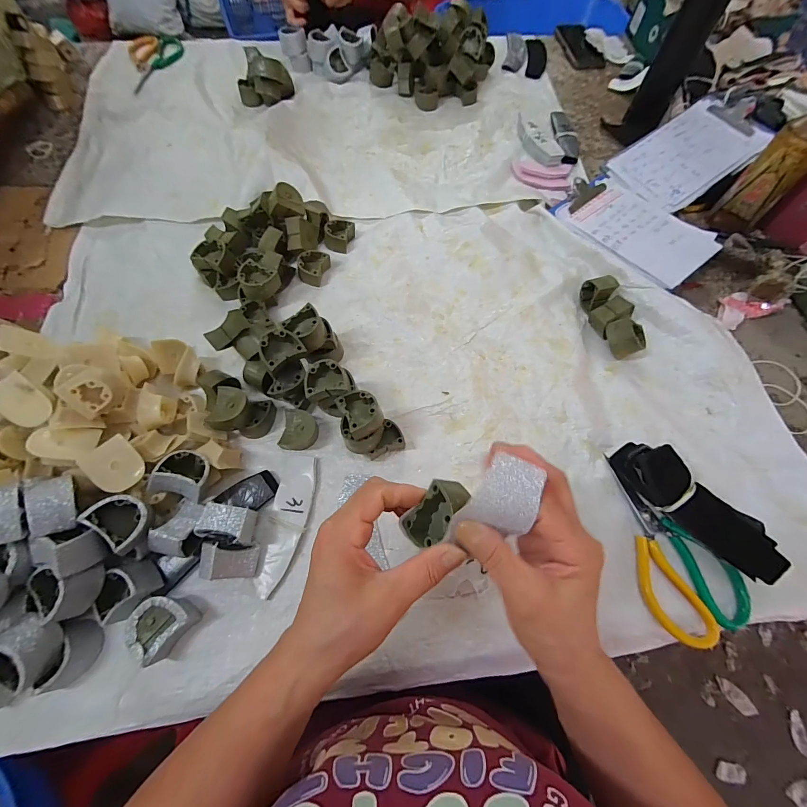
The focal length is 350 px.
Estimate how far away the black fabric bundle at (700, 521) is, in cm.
37.9
